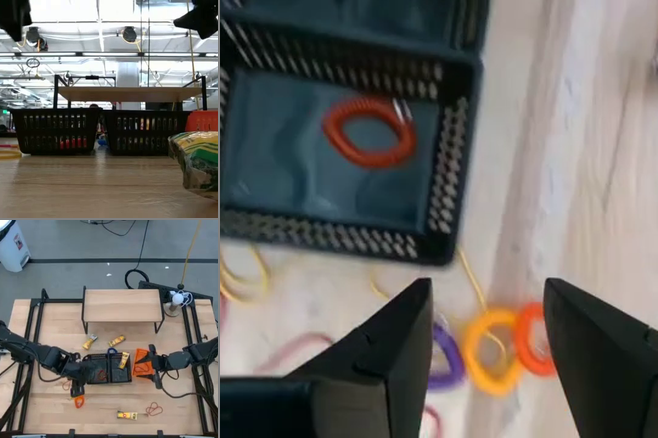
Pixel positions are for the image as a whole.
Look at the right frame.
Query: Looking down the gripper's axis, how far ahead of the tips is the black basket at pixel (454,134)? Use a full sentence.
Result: The gripper's remaining advance to be level with the black basket at pixel (454,134) is 0.131 meters.
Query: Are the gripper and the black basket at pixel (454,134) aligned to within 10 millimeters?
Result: no
